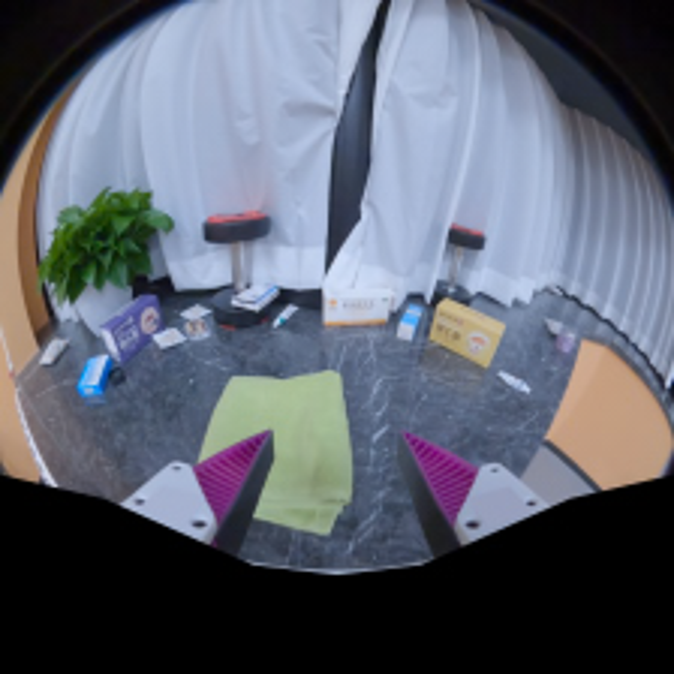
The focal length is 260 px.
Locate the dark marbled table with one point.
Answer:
(407, 386)

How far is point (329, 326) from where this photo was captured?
25.83 inches

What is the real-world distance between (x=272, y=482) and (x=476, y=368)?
1.612 ft

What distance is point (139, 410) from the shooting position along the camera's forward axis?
1.189 feet

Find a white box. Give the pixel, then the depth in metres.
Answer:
[359,308], 0.655 metres

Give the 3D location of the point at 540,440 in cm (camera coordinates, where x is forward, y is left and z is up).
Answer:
(36.0, -39.2, -20.3)

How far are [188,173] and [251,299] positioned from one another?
14.80 inches

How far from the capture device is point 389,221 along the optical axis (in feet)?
1.928

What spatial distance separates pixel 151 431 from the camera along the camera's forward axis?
13.13 inches

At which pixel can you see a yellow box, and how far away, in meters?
[464, 332], 0.559 meters

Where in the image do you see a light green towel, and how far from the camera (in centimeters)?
(290, 446), 33.8 centimeters

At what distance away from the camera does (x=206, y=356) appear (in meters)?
0.515

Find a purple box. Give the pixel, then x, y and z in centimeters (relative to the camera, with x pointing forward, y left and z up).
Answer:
(133,320), at (47.6, 47.5, 3.6)

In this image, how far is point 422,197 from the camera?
543mm

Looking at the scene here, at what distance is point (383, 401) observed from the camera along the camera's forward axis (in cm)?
45.2

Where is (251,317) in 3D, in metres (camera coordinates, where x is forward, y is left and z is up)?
(0.609, 0.206, 0.045)

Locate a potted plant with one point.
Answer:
(106, 242)

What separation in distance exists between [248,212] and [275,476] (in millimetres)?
581

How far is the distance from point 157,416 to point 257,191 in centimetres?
53.1

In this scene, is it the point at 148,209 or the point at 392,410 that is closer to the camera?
the point at 392,410

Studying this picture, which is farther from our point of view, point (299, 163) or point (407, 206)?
point (407, 206)

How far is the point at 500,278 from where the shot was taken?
0.851 meters

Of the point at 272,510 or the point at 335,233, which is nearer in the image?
the point at 272,510
